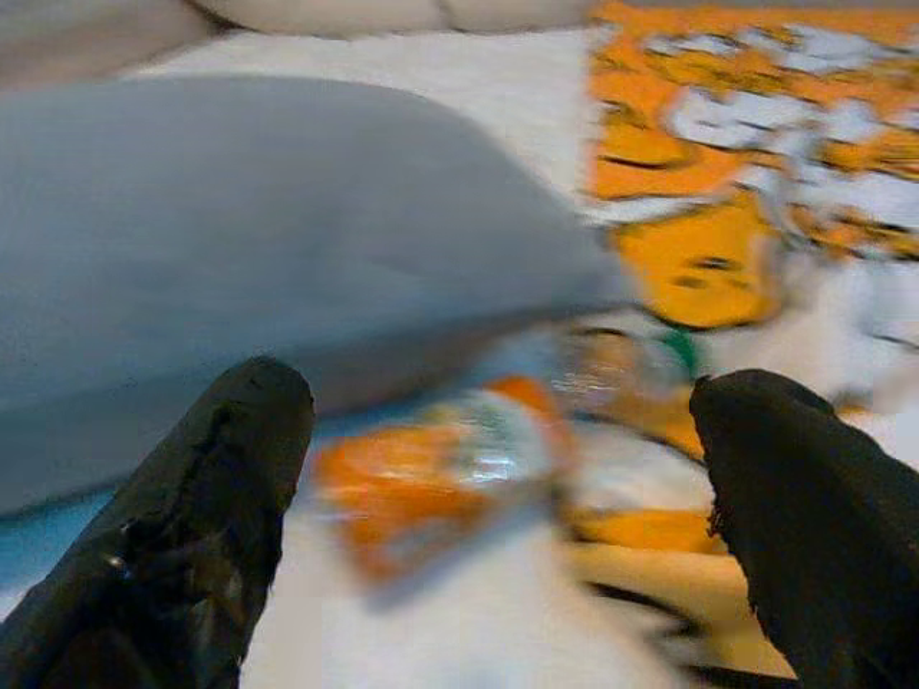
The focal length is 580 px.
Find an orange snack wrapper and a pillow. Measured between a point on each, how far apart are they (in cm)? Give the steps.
Orange snack wrapper: at (409, 488), depth ≈ 19.5 cm
Pillow: at (336, 228), depth ≈ 19.8 cm
Gap across the image ≈ 9.1 cm
Depth gap = 19.8 − 19.5 = 0.3 cm
Total distance = √(gap across the image² + depth gap²) = √(9.1² + 0.3²) = 9.1 cm
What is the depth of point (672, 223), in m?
0.366
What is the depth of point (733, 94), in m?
0.592
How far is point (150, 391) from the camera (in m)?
0.194
